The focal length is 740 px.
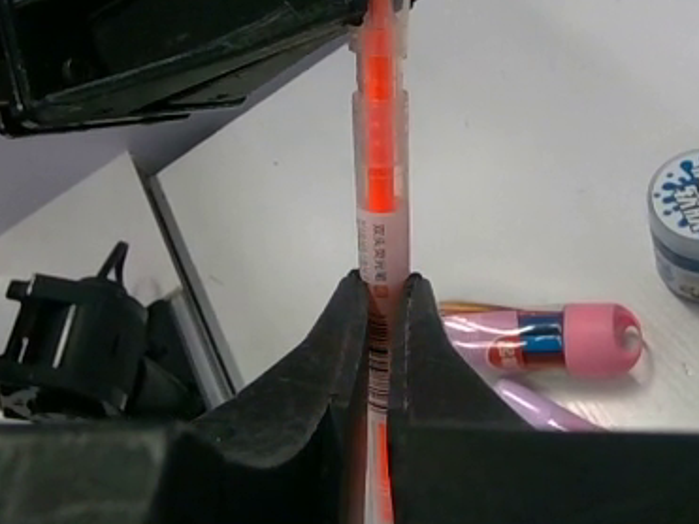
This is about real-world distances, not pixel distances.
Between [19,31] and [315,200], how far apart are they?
0.451 meters

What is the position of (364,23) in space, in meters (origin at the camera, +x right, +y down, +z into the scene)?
(0.003, -0.040, 0.122)

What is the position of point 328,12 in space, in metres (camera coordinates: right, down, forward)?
(-0.003, -0.041, 0.120)

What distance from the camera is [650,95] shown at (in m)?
0.516

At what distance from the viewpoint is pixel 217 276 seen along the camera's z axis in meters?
0.604

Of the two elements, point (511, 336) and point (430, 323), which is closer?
point (430, 323)

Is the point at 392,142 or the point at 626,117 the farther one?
the point at 626,117

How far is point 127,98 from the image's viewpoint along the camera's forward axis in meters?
0.154

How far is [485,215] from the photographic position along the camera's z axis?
525 mm

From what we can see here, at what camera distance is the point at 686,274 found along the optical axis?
0.405 m

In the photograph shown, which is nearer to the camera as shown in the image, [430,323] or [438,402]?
[438,402]

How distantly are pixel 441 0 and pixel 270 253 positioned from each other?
286 mm

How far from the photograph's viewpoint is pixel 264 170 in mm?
645

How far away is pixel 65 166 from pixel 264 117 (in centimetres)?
19.7

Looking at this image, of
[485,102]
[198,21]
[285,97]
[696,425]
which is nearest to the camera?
[198,21]

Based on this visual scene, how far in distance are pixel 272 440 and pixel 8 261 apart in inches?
27.92

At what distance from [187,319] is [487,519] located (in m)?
0.567

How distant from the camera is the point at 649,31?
547 millimetres

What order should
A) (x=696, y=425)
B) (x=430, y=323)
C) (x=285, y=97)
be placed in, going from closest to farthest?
(x=430, y=323) → (x=696, y=425) → (x=285, y=97)

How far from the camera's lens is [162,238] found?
643 millimetres

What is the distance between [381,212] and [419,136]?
470 millimetres

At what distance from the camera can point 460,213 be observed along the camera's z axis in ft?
1.753

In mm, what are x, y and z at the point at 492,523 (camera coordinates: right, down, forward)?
(6, 11, 32)
